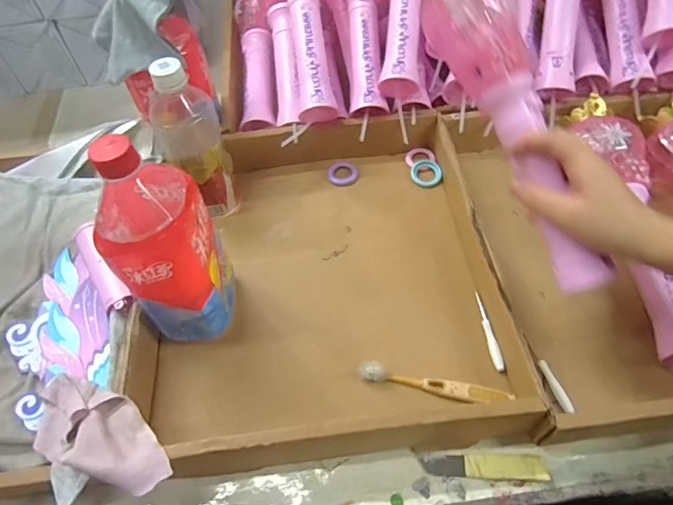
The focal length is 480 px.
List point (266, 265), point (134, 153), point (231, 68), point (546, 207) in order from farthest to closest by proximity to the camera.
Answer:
point (231, 68) → point (266, 265) → point (546, 207) → point (134, 153)

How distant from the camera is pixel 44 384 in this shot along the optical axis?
413 mm

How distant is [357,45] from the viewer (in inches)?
23.68

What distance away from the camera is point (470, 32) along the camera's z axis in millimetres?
391

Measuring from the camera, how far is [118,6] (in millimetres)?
473

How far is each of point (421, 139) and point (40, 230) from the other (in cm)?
45.8

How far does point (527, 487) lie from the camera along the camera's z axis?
39.7 centimetres

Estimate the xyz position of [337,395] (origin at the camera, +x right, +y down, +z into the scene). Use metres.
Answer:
(0.001, 0.131, 0.435)

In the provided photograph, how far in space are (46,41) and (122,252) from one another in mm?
496

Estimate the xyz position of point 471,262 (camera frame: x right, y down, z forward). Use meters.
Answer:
(0.147, 0.011, 0.519)

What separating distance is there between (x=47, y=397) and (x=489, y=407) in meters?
0.367

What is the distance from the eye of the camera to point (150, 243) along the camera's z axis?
0.363m

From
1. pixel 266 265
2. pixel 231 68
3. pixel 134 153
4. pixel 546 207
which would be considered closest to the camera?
pixel 134 153

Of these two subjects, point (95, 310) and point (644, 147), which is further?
point (644, 147)

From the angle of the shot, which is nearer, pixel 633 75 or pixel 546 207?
pixel 546 207

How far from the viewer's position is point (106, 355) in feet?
1.417

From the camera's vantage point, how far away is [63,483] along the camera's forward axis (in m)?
0.351

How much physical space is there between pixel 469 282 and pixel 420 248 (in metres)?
0.066

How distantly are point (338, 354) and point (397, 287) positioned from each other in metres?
0.097

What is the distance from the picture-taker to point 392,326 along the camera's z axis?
0.481m

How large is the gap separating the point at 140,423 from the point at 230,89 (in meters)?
0.438

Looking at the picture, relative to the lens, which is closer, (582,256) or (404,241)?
(582,256)

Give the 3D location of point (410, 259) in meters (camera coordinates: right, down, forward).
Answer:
(0.082, 0.008, 0.526)
